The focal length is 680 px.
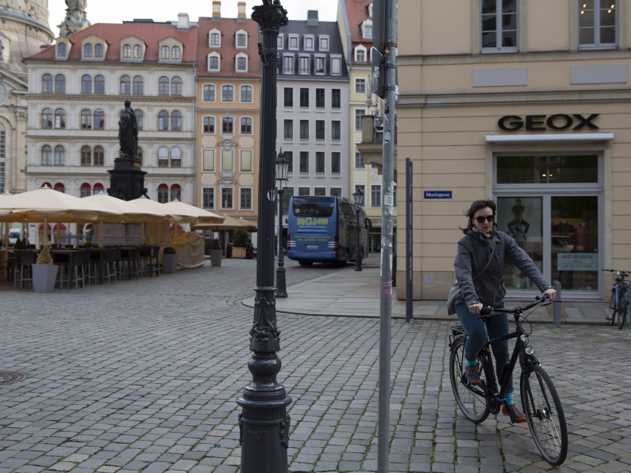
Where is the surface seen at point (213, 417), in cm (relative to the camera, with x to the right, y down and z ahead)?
(-79, 140, 531)

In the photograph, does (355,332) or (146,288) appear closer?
(355,332)

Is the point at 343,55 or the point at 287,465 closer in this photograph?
the point at 287,465

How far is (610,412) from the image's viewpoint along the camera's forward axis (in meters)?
5.35

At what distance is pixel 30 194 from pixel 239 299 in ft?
21.4

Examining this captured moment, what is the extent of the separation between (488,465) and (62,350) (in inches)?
227

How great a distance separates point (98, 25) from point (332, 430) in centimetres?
6341

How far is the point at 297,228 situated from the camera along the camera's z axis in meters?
32.5

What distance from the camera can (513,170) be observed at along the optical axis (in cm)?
1413

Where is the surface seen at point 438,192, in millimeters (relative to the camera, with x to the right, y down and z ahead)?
(2529, -912, 14042)

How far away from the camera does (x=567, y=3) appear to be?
45.7ft

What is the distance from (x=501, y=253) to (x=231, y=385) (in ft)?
9.50

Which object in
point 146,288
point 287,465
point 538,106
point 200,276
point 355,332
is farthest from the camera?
point 200,276

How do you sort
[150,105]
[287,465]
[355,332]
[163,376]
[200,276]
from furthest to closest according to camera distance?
[150,105], [200,276], [355,332], [163,376], [287,465]

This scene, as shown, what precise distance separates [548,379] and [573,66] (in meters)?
11.3

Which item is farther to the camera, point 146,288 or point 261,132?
point 146,288

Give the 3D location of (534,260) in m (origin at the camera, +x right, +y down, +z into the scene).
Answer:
(4.42, 0.48, 13.76)

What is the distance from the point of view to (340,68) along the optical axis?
203 ft

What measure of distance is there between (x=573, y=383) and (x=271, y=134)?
4.04 metres

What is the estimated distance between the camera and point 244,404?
3.88 meters

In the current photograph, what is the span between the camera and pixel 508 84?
1409 centimetres

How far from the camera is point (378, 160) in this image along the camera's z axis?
19627 mm

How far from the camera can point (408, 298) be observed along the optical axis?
11410 mm
